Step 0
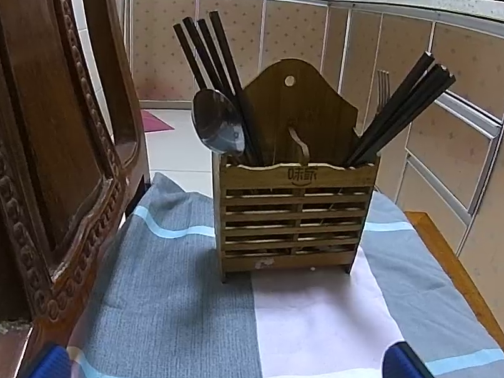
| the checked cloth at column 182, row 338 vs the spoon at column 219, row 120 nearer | the spoon |
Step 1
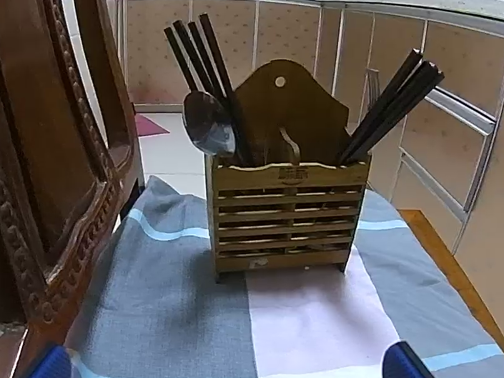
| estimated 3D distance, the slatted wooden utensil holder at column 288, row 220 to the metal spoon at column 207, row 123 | 12.4 centimetres |
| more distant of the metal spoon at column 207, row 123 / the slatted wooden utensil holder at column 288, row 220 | the slatted wooden utensil holder |
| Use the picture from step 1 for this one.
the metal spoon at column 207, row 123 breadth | 3.5 centimetres |
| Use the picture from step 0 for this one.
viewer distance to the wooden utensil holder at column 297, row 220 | 34.4 centimetres |
